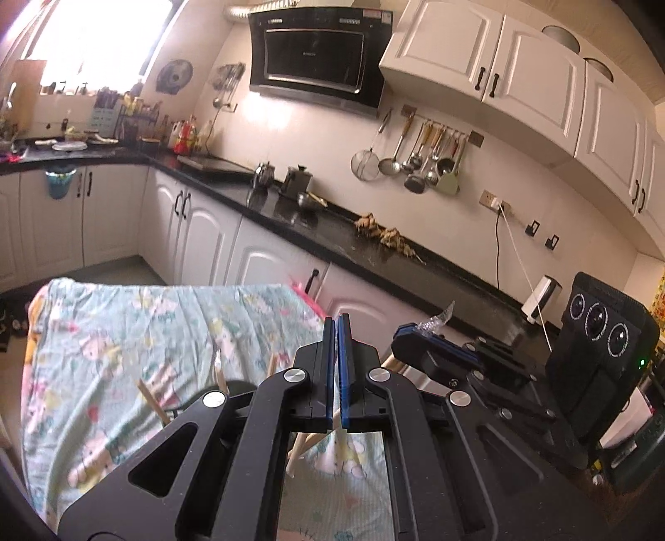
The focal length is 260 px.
Question: Estimate how far from the lens the surface at column 268, row 248 is. [centimeters] No need to be exact. Return JSON.
Answer: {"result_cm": 89}

Question: Estimate how far from the lens the surface at column 309, row 132 is. [centimeters] No need to be exact. Return JSON.
Answer: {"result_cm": 131}

Question: Estimate how far from the lens the surface at column 347, row 152 is. [centimeters] No need to be exact. Return JSON.
Answer: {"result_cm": 126}

Question: Estimate how far from the lens the surface at column 467, row 160 is. [centimeters] No need to be exact. Return JSON.
Answer: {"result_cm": 104}

Question: Estimate how far from the lens the surface at column 474, row 153 is. [centimeters] No need to be exact. Return JSON.
Answer: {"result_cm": 102}

Question: Estimate how far from the lens the surface at column 358, row 213 is. [centimeters] No need to be exact. Return JSON.
Answer: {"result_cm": 131}

Question: Is the surface at column 490, row 306 nearer than 220 centimeters to the camera or not? Return JSON.
Answer: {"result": true}

